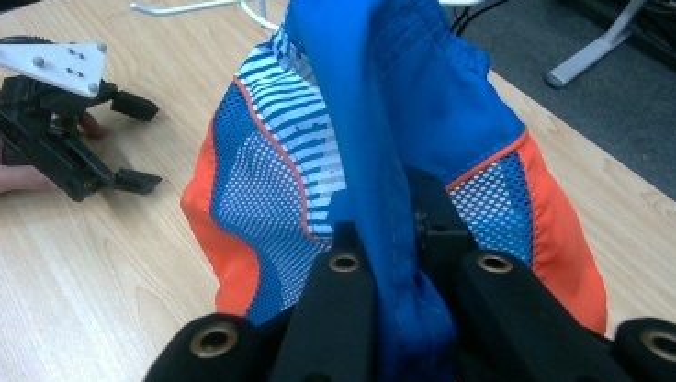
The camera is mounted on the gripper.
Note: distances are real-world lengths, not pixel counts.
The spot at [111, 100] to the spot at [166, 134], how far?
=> Somewhere around 61 mm.
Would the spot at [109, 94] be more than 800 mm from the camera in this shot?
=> no
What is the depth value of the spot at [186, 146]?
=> Estimated at 429 mm.
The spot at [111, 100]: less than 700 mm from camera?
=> yes
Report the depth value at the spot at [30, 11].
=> Somewhere near 525 mm.
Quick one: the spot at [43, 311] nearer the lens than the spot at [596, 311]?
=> no
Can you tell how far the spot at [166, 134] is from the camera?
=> Estimated at 435 mm.
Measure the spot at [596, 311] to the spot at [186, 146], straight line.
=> roughly 399 mm
